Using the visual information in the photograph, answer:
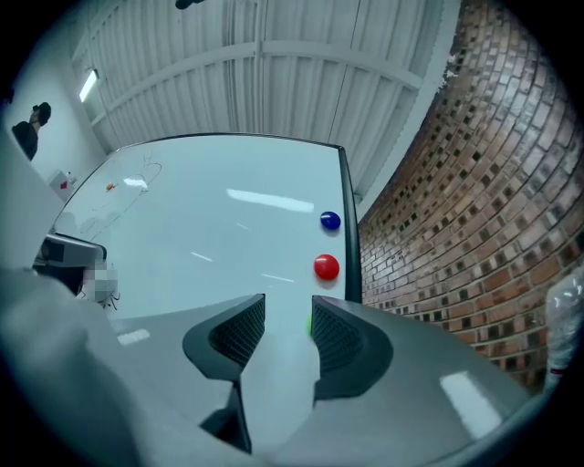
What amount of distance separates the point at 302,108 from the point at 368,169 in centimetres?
100.5

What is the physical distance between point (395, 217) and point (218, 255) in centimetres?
119.2

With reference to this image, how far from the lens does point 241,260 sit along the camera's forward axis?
14.9cm

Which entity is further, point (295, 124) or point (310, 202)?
point (295, 124)

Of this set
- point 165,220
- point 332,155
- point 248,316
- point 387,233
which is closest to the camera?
point 248,316

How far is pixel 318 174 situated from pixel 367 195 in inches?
58.62

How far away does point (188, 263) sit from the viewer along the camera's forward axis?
0.440ft

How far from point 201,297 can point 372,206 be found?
153.1cm

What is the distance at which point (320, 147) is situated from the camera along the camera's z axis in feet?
1.082

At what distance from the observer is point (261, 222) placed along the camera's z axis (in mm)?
181

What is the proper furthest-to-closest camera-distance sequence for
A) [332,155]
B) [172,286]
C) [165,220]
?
[332,155]
[165,220]
[172,286]

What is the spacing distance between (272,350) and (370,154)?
1791mm

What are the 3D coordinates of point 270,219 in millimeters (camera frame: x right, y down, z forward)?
(-27, -15, 185)

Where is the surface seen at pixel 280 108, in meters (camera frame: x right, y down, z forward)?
(-0.098, -1.245, 1.129)

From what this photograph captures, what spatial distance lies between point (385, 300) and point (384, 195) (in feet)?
2.939

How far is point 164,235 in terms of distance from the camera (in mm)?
156

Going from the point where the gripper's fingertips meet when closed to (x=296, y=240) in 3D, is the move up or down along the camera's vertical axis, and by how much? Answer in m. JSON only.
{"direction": "up", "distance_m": 0.041}

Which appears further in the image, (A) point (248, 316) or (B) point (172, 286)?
(B) point (172, 286)

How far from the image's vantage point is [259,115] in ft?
3.962

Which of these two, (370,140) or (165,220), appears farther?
(370,140)

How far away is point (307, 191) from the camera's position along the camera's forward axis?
222 millimetres

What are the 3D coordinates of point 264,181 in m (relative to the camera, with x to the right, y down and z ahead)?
(-0.045, -0.086, 0.229)

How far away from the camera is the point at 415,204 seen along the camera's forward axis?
721 mm

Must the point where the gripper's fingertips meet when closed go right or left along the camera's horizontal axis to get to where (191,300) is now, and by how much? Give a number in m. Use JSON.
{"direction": "left", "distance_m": 0.098}

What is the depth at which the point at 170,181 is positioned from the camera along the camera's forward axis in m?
0.222

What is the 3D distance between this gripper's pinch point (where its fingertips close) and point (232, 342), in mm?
55

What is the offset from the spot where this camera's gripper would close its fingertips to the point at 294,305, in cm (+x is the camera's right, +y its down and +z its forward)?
(1.1, 2.2, 2.1)
